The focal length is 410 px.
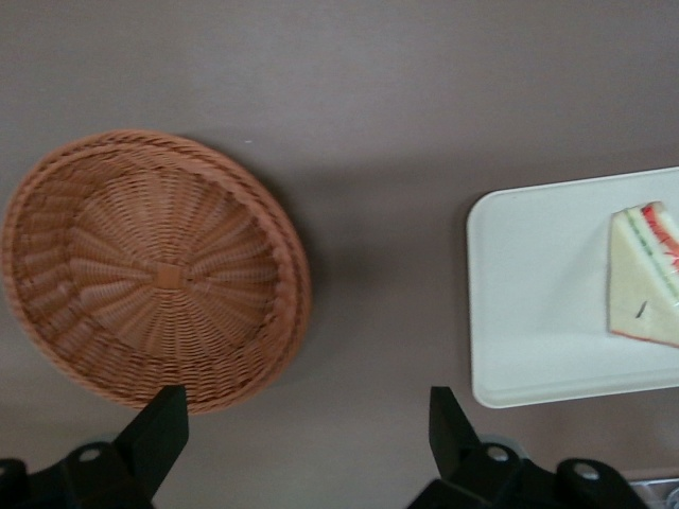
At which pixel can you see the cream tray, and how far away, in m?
[530, 306], 0.462 m

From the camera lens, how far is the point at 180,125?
0.393 metres

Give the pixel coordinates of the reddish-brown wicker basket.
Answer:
(160, 270)

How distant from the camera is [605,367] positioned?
0.490 metres

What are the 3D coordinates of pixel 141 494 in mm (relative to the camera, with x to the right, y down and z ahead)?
(-41, 48, 83)

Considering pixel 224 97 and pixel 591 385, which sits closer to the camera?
pixel 224 97

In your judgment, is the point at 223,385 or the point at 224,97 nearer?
the point at 224,97

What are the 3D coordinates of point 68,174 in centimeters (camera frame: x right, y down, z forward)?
(-24.5, -7.7, 36.5)

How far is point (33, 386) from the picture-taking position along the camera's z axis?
1.616 feet

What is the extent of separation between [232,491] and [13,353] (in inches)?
12.61

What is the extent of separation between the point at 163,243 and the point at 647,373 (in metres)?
0.578

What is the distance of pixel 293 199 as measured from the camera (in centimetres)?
41.8

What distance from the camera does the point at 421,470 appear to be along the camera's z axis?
543 millimetres

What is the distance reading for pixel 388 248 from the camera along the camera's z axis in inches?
17.22

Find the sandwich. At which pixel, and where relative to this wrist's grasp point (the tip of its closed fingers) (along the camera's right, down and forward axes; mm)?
(637, 281), offset (339, -29, 289)

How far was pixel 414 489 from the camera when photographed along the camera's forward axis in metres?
0.554

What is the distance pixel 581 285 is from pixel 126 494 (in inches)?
19.04

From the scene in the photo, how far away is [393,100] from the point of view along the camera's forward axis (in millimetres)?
388

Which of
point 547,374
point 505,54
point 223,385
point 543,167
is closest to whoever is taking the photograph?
point 505,54

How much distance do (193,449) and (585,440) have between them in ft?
1.658
